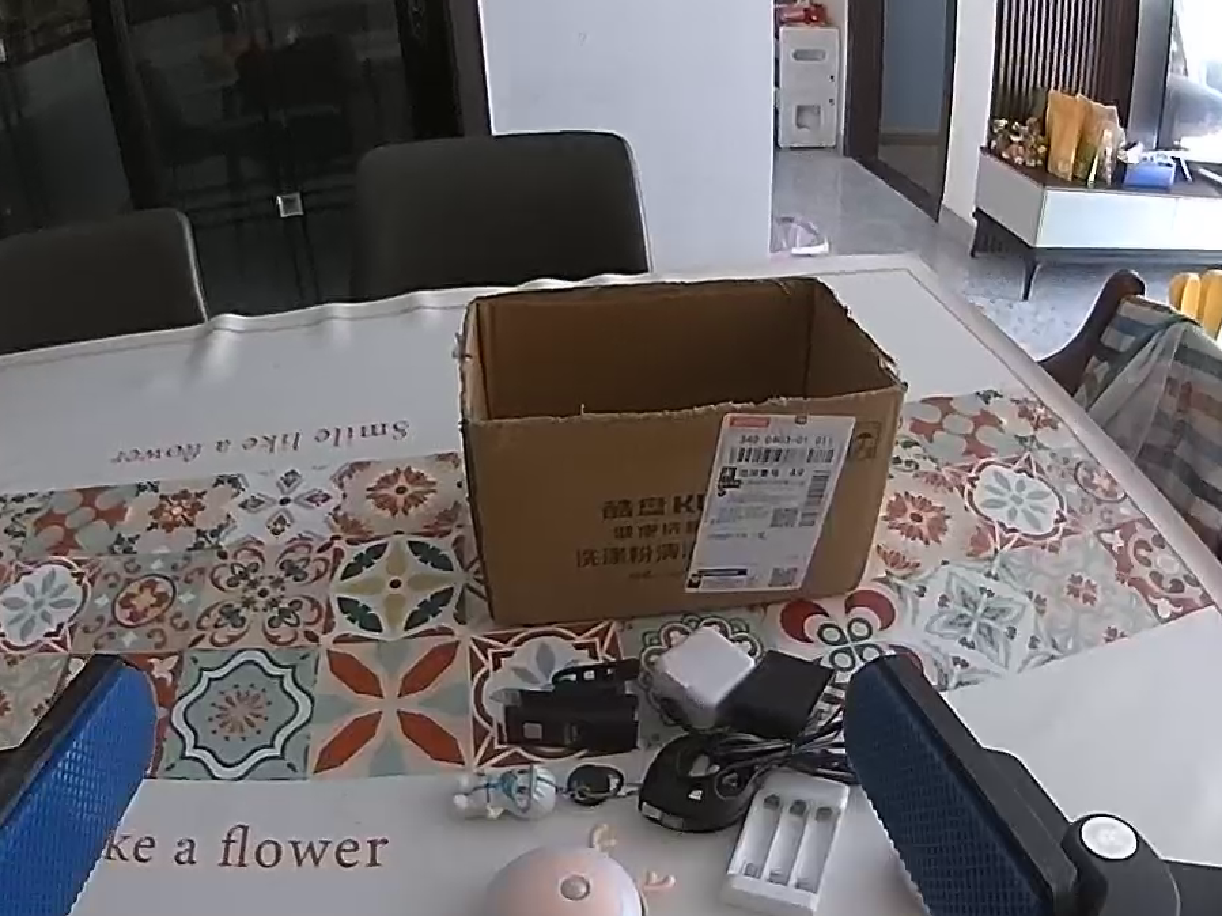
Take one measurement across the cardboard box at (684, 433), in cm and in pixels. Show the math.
Actual size ≈ 20.7 cm
Edge pixels: (674, 284), (697, 608)
Apparent size = √((697 − 674)² + (608 − 284)²) = 325 px
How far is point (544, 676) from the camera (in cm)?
47.1
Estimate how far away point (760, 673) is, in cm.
42.1
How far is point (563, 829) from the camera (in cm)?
38.6
